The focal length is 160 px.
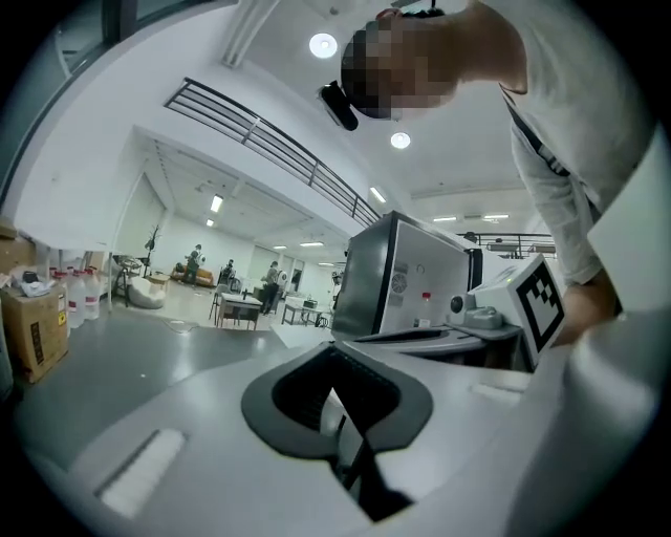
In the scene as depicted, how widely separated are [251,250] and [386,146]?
6.67 metres

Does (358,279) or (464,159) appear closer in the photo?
(358,279)

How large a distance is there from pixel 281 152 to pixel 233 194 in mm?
1372

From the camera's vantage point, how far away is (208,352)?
135.3cm

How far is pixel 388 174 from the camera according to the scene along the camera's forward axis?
5543 mm

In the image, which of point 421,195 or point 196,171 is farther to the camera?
point 421,195

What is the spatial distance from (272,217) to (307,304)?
3150mm

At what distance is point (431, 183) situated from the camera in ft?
17.58

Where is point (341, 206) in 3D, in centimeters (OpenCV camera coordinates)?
(27.0, -156.6, 409.5)

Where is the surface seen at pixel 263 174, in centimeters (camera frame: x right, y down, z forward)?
(-114.7, -152.6, 236.0)

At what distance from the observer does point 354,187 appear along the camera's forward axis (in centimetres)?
447.7

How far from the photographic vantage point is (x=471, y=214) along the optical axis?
606.8cm

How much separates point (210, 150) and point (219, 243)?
16.662ft

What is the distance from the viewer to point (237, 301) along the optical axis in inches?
88.38

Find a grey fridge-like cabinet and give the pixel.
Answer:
[404,278]

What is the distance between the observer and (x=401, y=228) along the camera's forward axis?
486mm

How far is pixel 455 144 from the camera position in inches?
134.75
